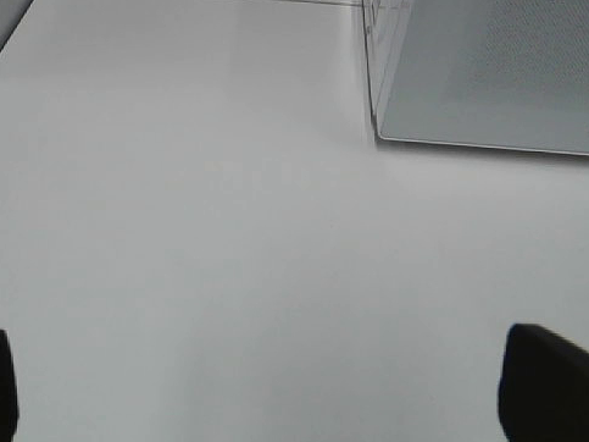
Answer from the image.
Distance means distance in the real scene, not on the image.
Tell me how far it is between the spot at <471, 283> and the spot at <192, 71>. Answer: Approx. 344 mm
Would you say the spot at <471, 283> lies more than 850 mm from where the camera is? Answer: No
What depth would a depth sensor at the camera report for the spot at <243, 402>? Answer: Approx. 381 mm
